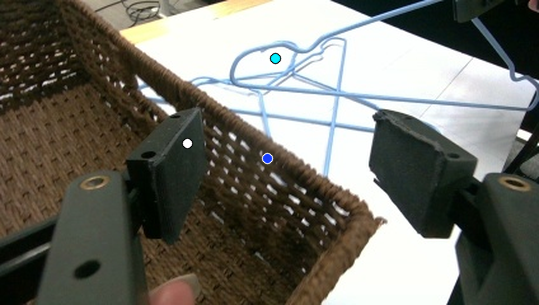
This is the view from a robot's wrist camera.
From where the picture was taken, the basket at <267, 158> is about 155 mm away.
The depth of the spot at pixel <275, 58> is 442 mm.
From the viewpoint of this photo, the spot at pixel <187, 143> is 95 mm away.
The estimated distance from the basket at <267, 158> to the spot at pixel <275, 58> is 326 mm.
